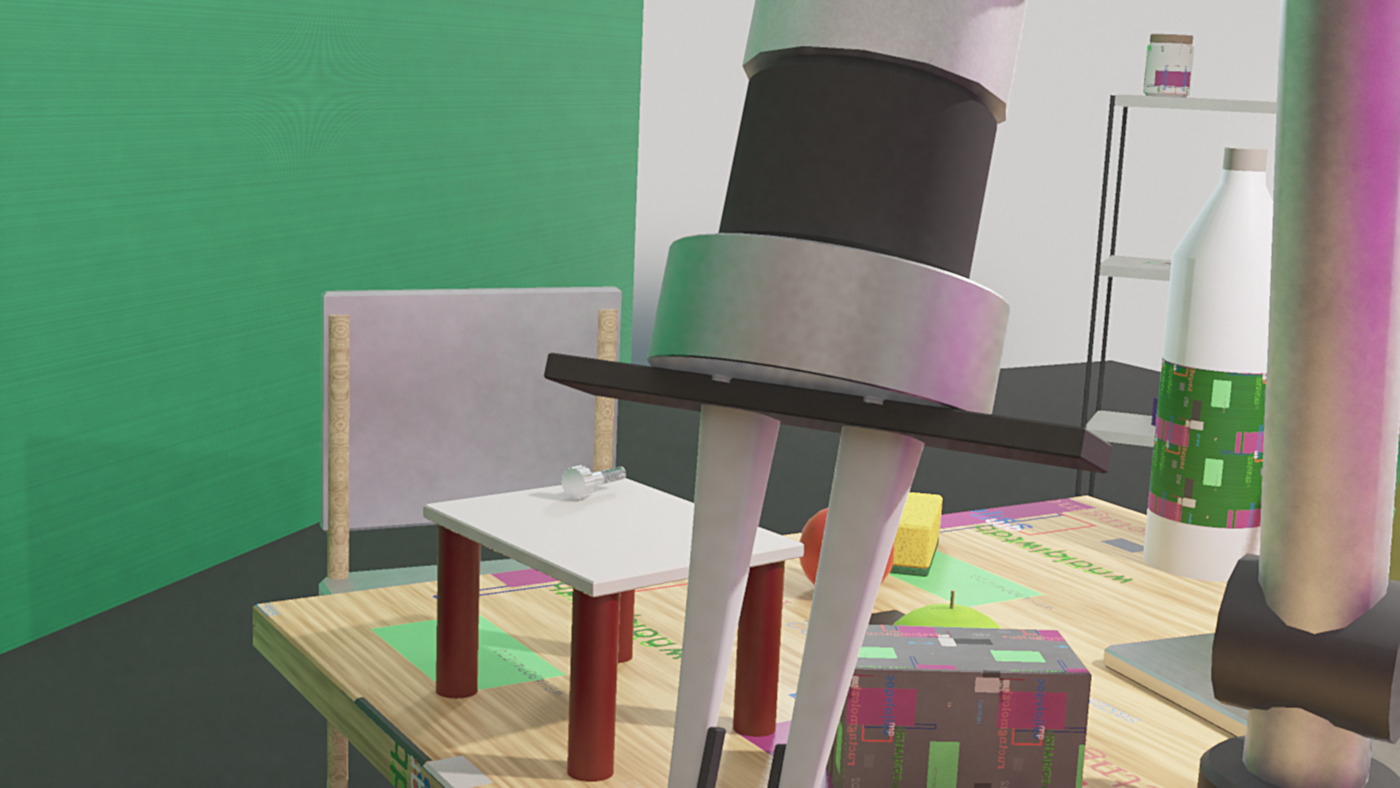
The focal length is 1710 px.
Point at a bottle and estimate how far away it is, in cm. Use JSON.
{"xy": [1214, 382], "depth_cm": 122.4}
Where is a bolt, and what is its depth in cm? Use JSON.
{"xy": [586, 481], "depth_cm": 97.0}
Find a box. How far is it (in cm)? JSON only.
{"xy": [963, 710], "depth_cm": 82.4}
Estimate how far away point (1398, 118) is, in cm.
68.3
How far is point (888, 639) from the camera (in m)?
0.86
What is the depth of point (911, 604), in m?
1.16
